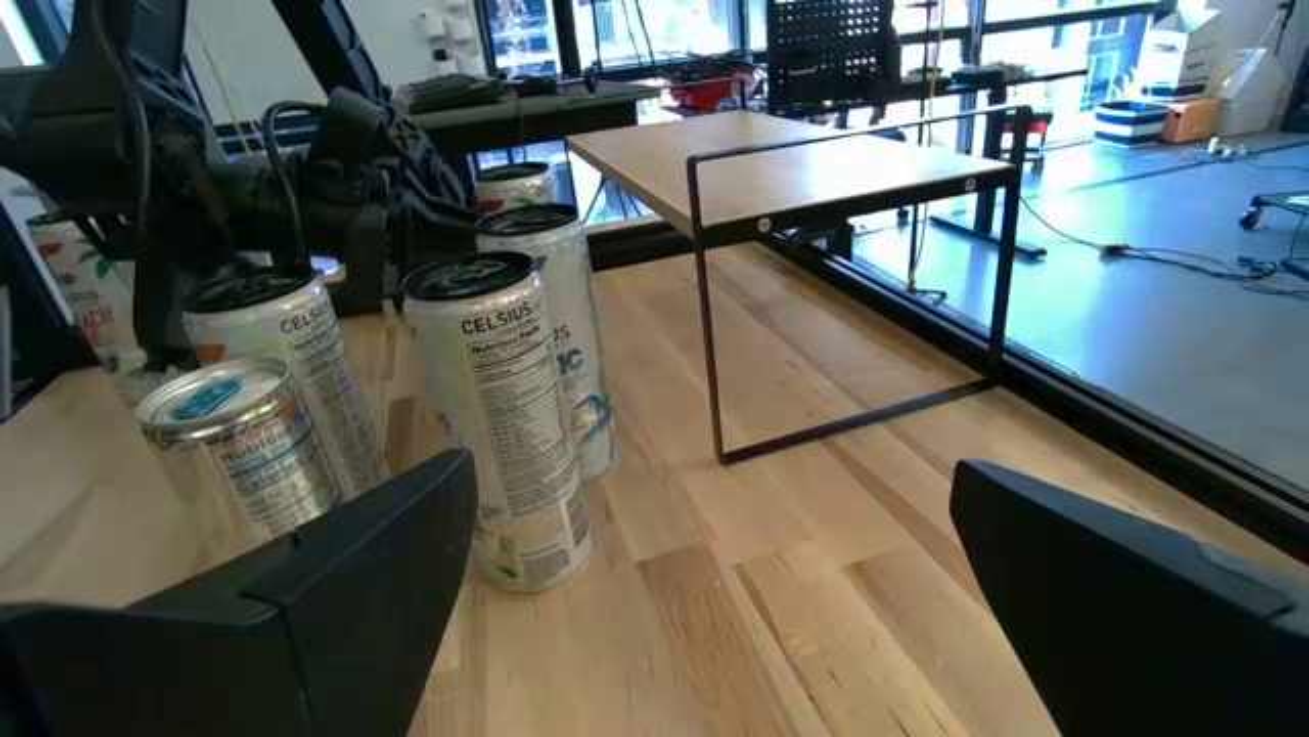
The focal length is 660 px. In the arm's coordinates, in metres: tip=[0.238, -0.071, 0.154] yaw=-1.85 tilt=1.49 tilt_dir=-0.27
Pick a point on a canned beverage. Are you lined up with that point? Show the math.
Canned beverage: pixel (226, 420)
Where the gripper would land, going straight down: below the picture
Error right in the picture ≈ -0.172 m
Error up in the picture ≈ 0.112 m
Picture right, in the arm's axes = (cos(yaw), sin(yaw)) = (cos(-1.85), sin(-1.85)) = (-0.276, -0.961)
Picture up, in the arm's axes = (-sin(yaw), cos(yaw)) = (0.961, -0.276)
Move = error right × picture right + error up × picture up = -0.172 × (-0.276, -0.961) + 0.112 × (0.961, -0.276) = (0.155, 0.134) m
New position = tip + move = (0.238, -0.071) + (0.155, 0.134) = (0.393, 0.063) m
Distance to move = √(0.155² + 0.134²) = 0.205 m
Lined up (within 0.02 m)? 0.205 ≥ 0.02, so no
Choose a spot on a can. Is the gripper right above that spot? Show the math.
Can: pixel (475, 295)
Where the gripper would land, going straight down: below the picture
Error right in the picture ≈ -0.085 m
Error up in the picture ≈ 0.149 m
Picture right, in the arm's axes = (cos(yaw), sin(yaw)) = (cos(-1.85), sin(-1.85)) = (-0.276, -0.961)
Picture up, in the arm's axes = (-sin(yaw), cos(yaw)) = (0.961, -0.276)
Move = error right × picture right + error up × picture up = -0.085 × (-0.276, -0.961) + 0.149 × (0.961, -0.276) = (0.167, 0.041) m
New position = tip + move = (0.238, -0.071) + (0.167, 0.041) = (0.405, -0.030) m
Distance to move = √(0.167² + 0.041²) = 0.172 m
Lined up (within 0.02 m)? 0.172 ≥ 0.02, so no
